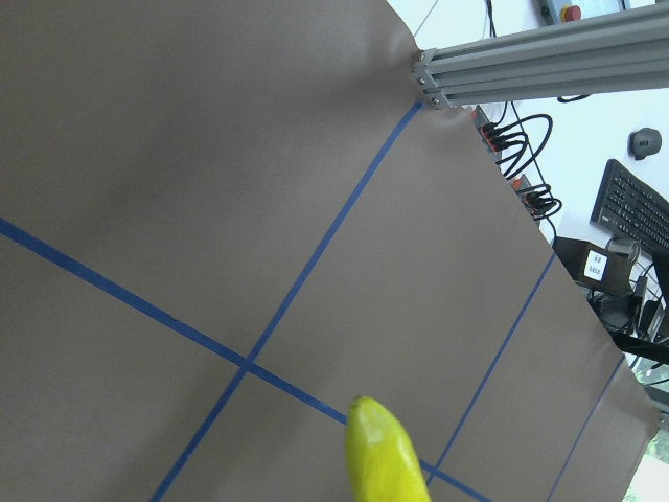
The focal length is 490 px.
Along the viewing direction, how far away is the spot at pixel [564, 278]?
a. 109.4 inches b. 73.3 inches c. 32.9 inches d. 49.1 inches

c

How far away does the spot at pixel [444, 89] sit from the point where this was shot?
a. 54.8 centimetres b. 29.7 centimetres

a

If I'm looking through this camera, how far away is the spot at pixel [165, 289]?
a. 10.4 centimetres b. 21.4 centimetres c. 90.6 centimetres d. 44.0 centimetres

d

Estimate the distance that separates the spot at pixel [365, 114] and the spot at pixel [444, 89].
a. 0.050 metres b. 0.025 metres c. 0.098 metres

c

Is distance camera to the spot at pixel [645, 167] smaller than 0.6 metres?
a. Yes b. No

b

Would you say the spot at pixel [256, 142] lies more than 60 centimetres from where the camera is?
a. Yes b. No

b

